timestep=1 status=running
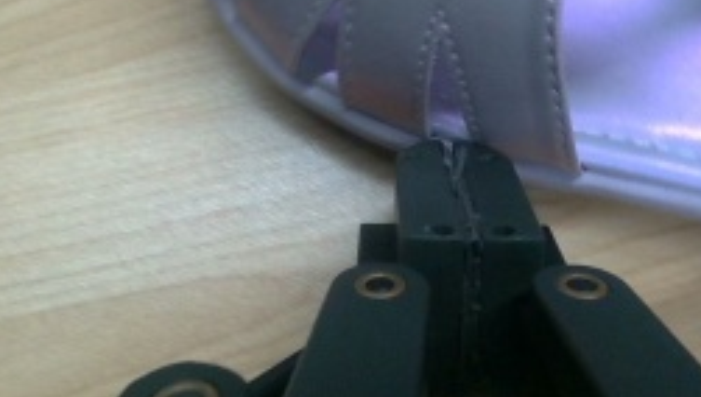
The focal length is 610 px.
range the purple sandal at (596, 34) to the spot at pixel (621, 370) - 7.0 centimetres
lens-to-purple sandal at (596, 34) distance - 10.8 centimetres
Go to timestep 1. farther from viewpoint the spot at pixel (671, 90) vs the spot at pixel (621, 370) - the spot at pixel (671, 90)
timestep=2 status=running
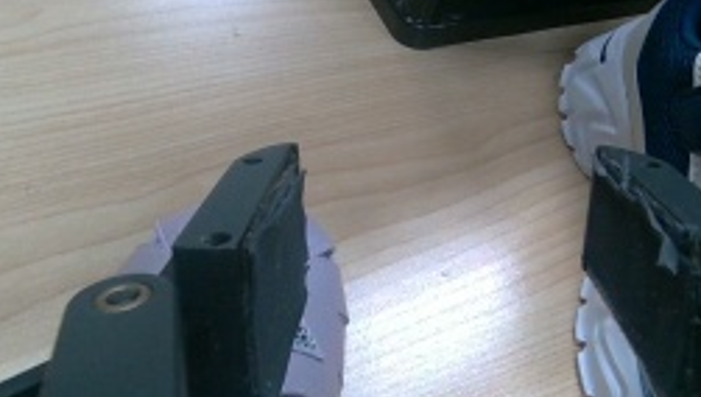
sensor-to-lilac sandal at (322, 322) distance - 15.8 centimetres
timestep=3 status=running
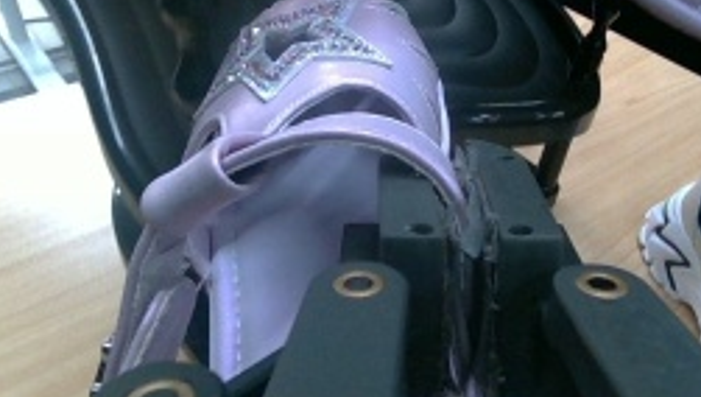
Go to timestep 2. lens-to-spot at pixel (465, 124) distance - 26.2 centimetres
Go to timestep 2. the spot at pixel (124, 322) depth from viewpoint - 7.1 centimetres
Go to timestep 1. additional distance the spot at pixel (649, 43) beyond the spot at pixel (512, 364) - 2.7 centimetres
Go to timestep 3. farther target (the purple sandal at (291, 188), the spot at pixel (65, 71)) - the spot at pixel (65, 71)
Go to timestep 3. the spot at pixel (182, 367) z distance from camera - 6.7 centimetres
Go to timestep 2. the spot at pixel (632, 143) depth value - 22.3 centimetres
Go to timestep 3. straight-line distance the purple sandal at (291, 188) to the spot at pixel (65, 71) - 165.7 centimetres
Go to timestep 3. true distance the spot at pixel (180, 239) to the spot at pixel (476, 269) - 6.5 centimetres
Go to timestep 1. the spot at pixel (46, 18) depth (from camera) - 12.3 centimetres
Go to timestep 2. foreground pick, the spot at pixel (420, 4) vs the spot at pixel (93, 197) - the spot at pixel (93, 197)
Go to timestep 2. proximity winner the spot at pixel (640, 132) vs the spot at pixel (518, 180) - the spot at pixel (640, 132)
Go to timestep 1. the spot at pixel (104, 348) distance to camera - 11.0 centimetres
